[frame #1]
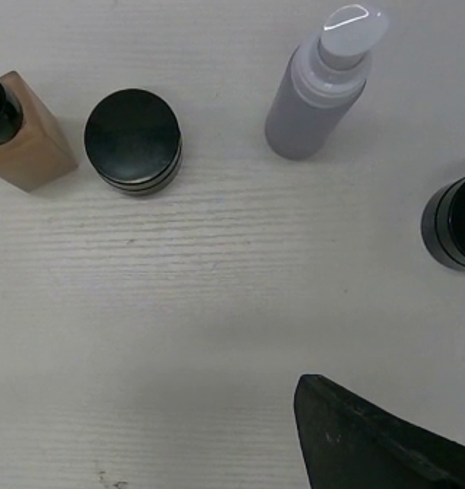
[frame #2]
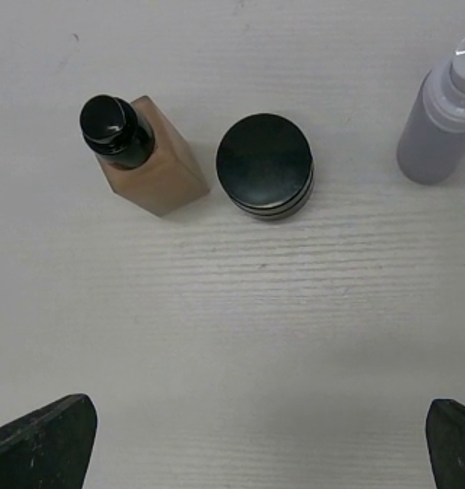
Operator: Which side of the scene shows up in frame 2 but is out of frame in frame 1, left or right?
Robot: Left.
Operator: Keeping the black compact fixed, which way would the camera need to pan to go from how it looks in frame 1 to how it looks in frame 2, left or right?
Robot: Left.
